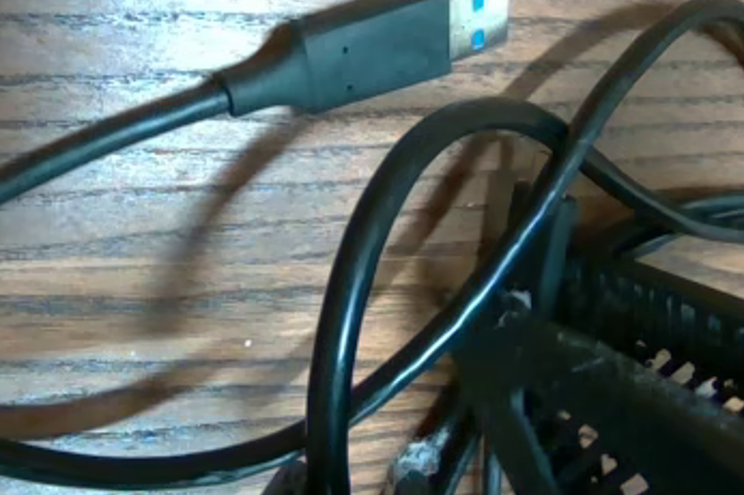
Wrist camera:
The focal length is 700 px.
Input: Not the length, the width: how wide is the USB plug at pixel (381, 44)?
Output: Around 1.4 centimetres
